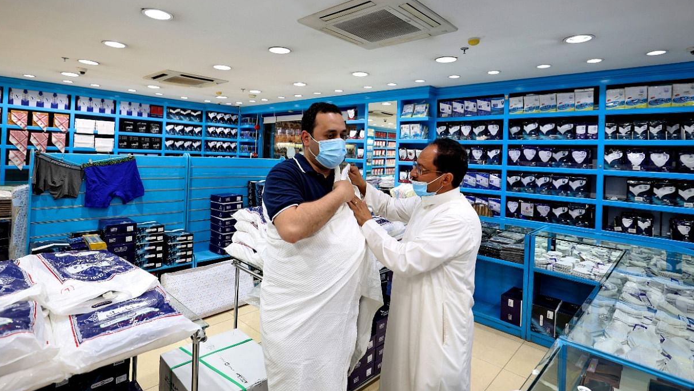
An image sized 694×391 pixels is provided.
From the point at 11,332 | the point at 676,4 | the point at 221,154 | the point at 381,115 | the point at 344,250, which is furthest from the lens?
the point at 221,154

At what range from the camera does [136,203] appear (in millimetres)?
4274

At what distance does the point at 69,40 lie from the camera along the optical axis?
3845mm

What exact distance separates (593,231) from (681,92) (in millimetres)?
1709

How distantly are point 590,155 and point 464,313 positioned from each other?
13.5ft

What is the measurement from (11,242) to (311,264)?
3.41 metres

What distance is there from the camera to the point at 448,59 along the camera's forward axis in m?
4.08

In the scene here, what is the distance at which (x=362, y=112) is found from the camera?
280 inches

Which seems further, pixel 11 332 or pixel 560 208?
pixel 560 208

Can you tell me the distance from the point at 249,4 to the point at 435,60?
2.20 m

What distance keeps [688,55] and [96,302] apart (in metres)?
5.18

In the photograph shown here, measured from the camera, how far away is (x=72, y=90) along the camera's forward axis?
7168 mm

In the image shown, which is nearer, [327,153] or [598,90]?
[327,153]

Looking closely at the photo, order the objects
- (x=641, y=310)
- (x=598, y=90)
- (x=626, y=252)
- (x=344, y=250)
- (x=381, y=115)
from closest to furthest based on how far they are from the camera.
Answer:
(x=344, y=250)
(x=641, y=310)
(x=626, y=252)
(x=598, y=90)
(x=381, y=115)

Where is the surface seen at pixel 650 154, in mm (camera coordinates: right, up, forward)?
(3463, 465, 4405)

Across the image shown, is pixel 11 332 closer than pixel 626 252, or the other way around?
pixel 11 332

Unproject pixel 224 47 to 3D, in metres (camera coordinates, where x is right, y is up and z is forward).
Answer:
(-1.26, 1.52, 3.89)

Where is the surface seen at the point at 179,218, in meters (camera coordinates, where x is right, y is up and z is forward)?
(-2.09, -0.29, 4.68)

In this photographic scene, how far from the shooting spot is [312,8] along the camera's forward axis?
2748 mm

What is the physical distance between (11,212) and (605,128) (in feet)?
20.7

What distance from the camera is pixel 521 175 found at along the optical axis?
538 cm

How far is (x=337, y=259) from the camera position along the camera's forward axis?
156 cm

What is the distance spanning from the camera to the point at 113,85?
22.2 feet
